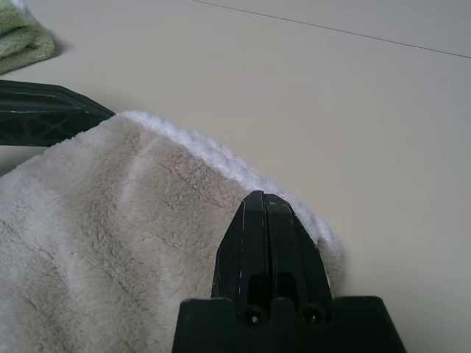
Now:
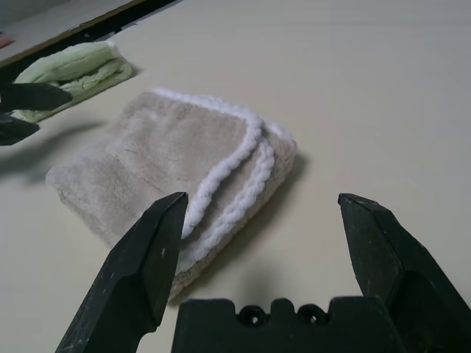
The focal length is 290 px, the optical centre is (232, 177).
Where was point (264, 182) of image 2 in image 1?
hidden
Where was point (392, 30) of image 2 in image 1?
[396, 53]
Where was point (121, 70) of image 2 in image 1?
[38, 45]
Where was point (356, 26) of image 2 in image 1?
[352, 38]
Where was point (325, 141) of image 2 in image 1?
[360, 225]
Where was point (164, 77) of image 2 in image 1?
[105, 68]
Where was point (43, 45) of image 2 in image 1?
out of view
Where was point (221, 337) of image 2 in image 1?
on the gripper
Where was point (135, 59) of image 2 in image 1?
[55, 28]
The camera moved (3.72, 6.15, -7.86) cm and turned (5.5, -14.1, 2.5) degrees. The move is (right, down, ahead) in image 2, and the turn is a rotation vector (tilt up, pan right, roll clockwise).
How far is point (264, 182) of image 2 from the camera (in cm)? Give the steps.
Same point in image 1: hidden, so can't triangulate
Depth by eye ≈ 16.8 cm
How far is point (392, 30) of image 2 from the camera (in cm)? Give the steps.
Same point in image 1: (396, 53)
Lens distortion: small
Without the rotation = (396, 53) rotated by (-5.5, 14.1, -2.5) degrees = (491, 55)
Disparity in x = 491 − 392 = 99 px
Pixels from centre = 491 − 232 = 259 px
Depth = (focal length × move right − pixels from centre × move ahead) / disparity = (290 × 3.72 − 259 × (-7.86)) / 99 = (1078.8 − (-2035.74)) / 99 = 3114.54 / 99 = 31.5 cm
